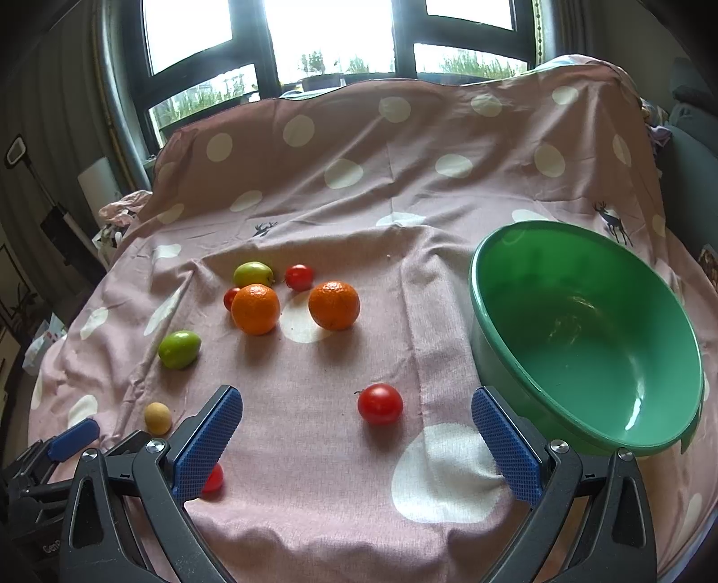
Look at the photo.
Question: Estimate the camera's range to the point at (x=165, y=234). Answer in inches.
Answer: roughly 17.2 inches

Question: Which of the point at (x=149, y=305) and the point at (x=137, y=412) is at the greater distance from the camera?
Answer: the point at (x=149, y=305)

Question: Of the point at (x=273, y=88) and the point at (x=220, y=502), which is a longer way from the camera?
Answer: the point at (x=273, y=88)

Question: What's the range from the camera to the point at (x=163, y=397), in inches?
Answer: roughly 7.8 inches

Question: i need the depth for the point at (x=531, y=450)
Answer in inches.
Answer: roughly 2.5 inches

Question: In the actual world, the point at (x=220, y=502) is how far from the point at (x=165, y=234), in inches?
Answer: roughly 19.6 inches

